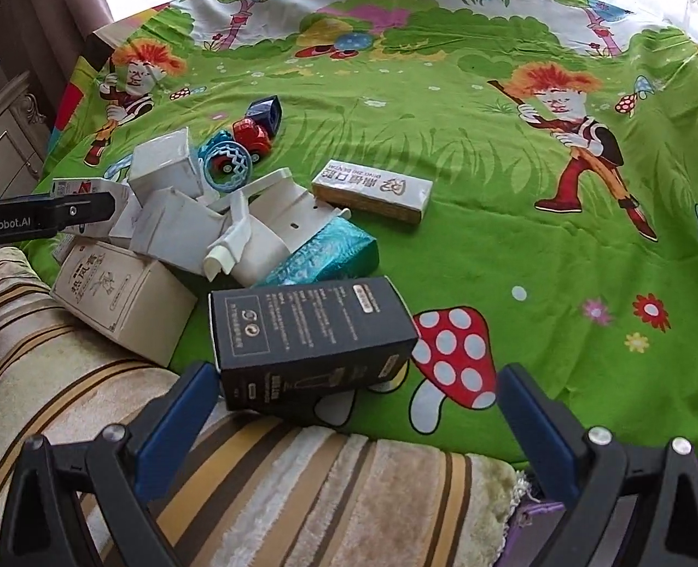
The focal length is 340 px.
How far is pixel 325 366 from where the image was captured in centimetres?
13.1

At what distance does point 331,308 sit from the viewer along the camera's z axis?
14.1 cm

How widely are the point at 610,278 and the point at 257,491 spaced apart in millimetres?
234

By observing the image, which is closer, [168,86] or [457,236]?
[457,236]

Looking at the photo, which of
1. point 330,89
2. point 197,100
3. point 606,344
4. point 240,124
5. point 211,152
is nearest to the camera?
point 606,344

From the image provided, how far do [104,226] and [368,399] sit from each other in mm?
204

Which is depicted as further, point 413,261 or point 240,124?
point 240,124

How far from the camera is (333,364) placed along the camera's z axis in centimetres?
13.2

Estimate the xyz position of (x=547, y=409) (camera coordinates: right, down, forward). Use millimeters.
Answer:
(54, 36, 77)

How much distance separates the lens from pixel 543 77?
11.82 inches

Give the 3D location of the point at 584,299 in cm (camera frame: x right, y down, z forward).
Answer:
(14.6, 1.2, 17.2)

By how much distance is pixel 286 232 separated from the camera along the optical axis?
0.749 feet

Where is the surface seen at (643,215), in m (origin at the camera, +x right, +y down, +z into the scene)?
(0.247, -0.053, 0.198)

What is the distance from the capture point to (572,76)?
0.940 ft

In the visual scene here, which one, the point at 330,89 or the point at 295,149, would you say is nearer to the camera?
the point at 295,149

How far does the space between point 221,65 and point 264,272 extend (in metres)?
0.443

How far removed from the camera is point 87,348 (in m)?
0.153

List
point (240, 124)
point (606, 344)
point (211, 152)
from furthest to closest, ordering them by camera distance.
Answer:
point (240, 124) > point (211, 152) > point (606, 344)

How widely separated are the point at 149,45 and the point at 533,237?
60.3cm

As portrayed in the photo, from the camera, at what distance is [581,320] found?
0.543ft

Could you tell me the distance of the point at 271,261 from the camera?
0.186 meters

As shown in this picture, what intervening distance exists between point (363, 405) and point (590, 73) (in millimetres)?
448

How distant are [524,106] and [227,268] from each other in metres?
0.333
